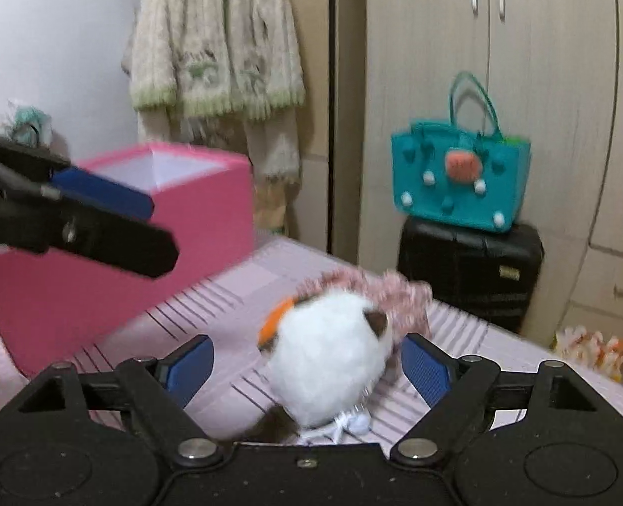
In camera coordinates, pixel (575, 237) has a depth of 826 mm.
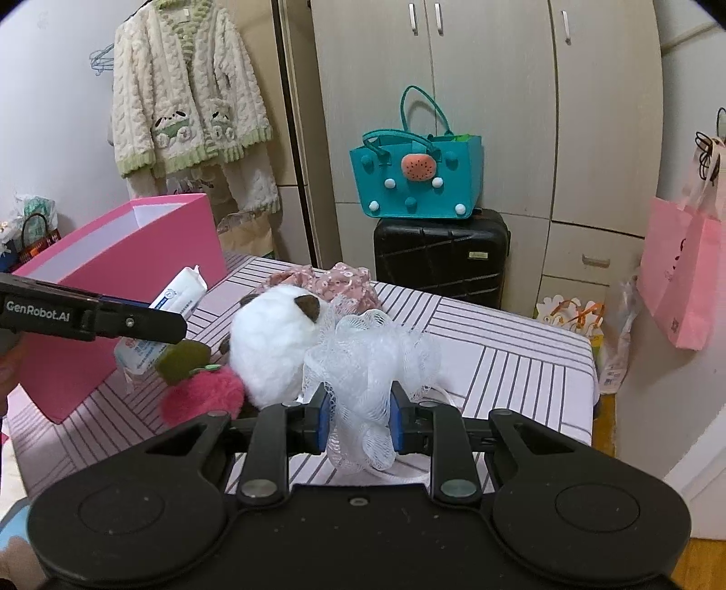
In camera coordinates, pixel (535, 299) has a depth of 1029 mm.
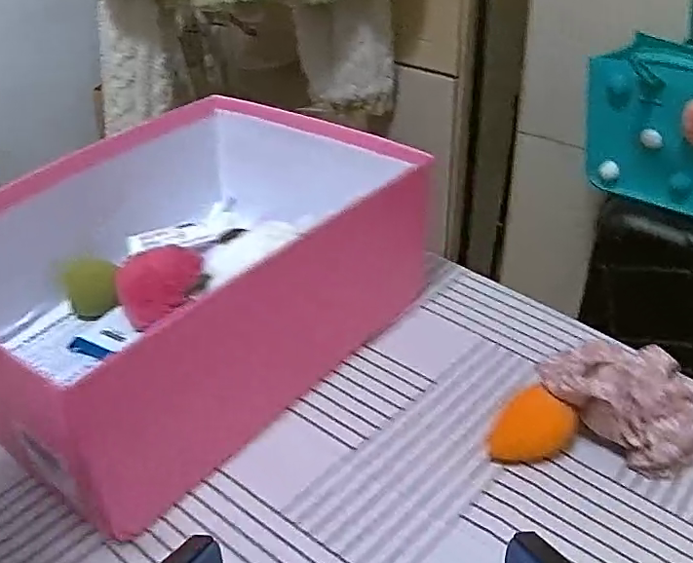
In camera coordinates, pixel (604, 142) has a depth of 939 mm.
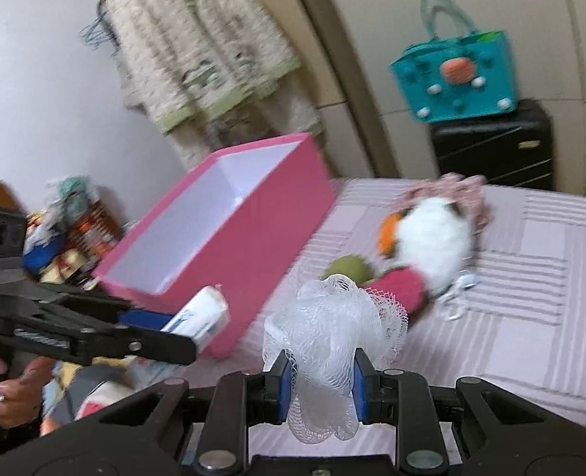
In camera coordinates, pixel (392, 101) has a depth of 1086 mm.
